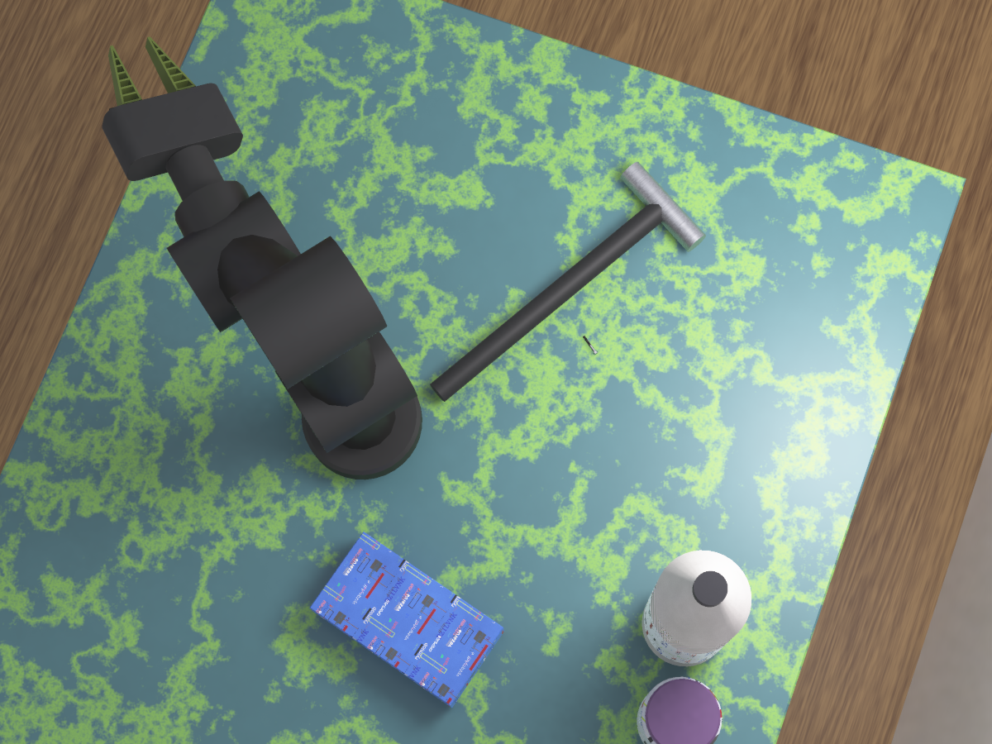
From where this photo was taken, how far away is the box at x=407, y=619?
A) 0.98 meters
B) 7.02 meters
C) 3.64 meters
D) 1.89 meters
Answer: D
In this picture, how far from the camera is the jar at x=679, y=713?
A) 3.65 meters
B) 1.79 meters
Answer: B
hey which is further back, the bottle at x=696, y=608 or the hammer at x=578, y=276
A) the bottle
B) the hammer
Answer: B
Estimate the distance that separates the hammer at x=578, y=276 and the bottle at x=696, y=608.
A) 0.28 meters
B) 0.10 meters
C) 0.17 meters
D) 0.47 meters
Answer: D
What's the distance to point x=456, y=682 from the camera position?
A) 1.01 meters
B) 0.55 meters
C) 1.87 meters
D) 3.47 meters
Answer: C
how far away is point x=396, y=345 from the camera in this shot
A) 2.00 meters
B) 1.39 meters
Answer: A
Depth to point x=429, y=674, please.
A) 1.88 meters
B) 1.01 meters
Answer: A
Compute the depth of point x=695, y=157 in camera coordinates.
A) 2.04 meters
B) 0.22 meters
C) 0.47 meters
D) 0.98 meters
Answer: A
